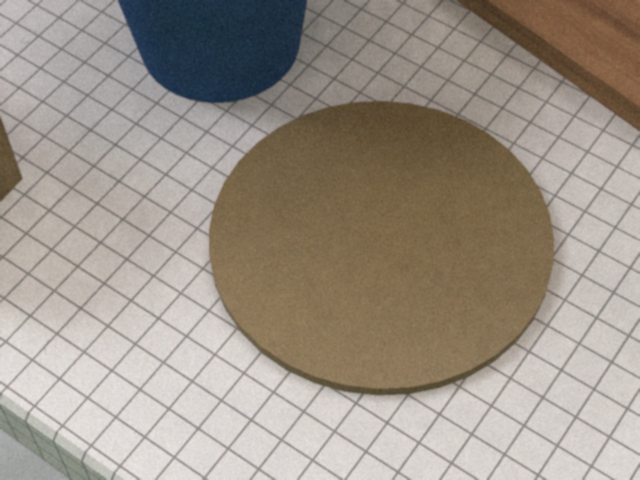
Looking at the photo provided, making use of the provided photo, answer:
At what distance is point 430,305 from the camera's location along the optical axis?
0.34 m

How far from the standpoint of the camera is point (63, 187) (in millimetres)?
367

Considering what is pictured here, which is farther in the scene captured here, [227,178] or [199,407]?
[227,178]

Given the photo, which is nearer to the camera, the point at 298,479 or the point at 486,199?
the point at 298,479

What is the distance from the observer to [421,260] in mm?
347

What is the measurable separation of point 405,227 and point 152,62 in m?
0.09

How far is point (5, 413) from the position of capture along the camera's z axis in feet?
1.10

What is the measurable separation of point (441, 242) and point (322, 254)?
0.03m

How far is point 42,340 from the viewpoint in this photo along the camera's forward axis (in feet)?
1.11

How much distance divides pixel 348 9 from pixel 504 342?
13.2cm

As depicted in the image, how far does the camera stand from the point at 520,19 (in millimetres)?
389

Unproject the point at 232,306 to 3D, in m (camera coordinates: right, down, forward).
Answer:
(-0.024, 0.018, 0.339)

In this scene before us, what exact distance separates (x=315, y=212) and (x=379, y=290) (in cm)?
3.2

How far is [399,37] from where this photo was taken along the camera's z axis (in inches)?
15.70

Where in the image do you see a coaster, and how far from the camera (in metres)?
[381, 247], 0.349 metres

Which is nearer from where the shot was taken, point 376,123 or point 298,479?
point 298,479

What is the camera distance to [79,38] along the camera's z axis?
0.40 metres

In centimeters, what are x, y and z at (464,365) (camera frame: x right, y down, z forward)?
(3.8, 3.3, 32.9)
